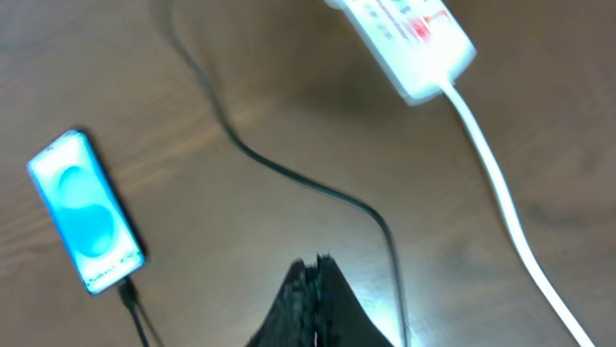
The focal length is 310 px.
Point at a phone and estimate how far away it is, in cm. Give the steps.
Pixel: (64, 169)
Edge pixels: (52, 142), (120, 280)
Apparent span = sqrt((120 - 52)**2 + (280 - 142)**2) = 154 px
Physical span ~ 16.5 cm
Distance = focal length * physical span / apparent span = 310 * 16.5 / 154 = 33.2 cm
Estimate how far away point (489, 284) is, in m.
0.25
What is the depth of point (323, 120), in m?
0.29
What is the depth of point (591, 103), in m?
0.25
